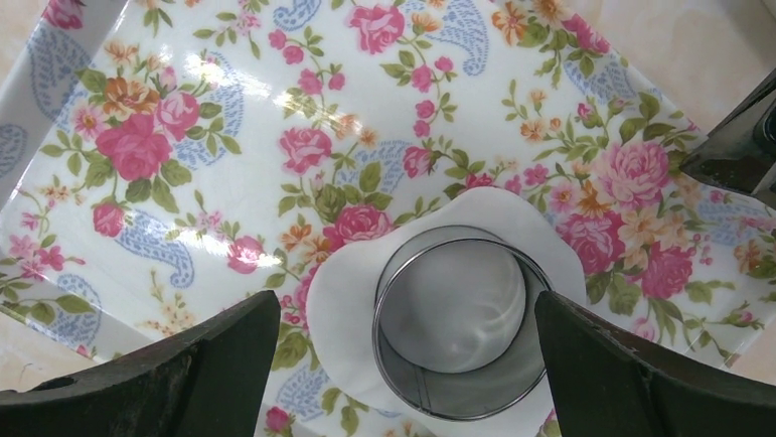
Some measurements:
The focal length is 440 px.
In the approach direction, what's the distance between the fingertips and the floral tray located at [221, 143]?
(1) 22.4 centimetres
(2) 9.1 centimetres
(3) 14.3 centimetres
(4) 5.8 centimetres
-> 4
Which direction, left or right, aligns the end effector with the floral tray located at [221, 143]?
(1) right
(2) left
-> 2
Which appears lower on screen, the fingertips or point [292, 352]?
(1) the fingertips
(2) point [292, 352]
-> 2
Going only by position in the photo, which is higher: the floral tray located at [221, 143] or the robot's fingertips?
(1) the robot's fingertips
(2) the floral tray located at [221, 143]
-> 2
